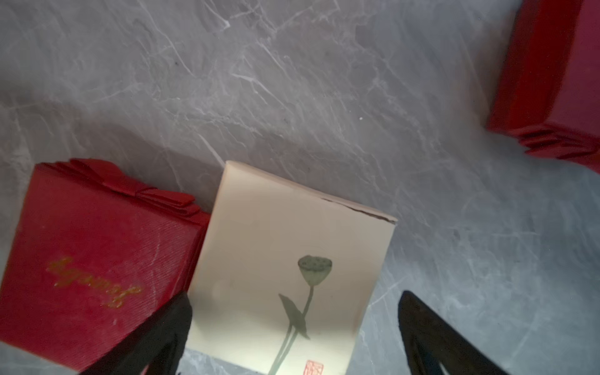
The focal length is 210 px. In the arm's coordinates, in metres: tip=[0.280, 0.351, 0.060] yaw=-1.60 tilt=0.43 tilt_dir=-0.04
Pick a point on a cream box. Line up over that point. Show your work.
Cream box: at (275, 233)
Going straight down, the gripper lands at: (294, 294)
Gap right in the picture: about -0.010 m
Gap up in the picture: about 0.028 m
Picture right, in the arm's axes = (cos(yaw), sin(yaw)) = (cos(-1.60), sin(-1.60)) = (-0.029, -1.000)
Picture up, in the arm's axes = (-sin(yaw), cos(yaw)) = (1.000, -0.029)
Move = gap right * picture right + gap up * picture up = -0.010 * (-0.029, -1.000) + 0.028 * (1.000, -0.029) = (0.028, 0.009) m
Goal = tip + move = (0.280, 0.351) + (0.028, 0.009) = (0.308, 0.360) m
Length of the move = sqrt(0.028^2 + 0.009^2) = 0.029 m
Lined up before moving (within 0.02 m)? 0.029 >= 0.02, so no
